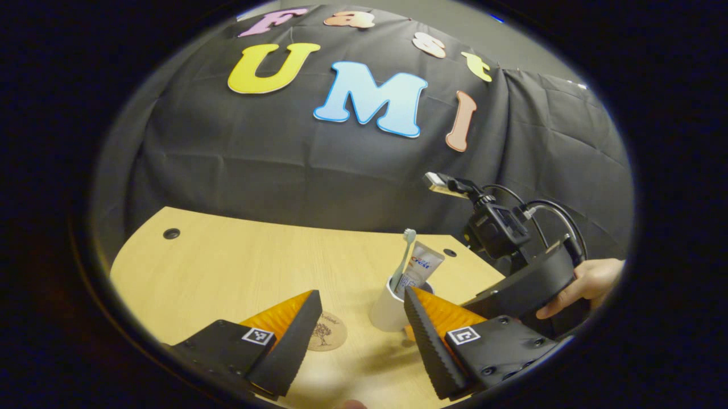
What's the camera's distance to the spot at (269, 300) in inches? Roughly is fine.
10 inches
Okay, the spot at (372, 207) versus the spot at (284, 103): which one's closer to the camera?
The spot at (284, 103)
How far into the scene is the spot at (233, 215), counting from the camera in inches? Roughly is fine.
25 inches
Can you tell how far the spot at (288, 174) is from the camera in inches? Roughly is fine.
25 inches
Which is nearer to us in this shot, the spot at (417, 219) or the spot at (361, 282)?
The spot at (361, 282)
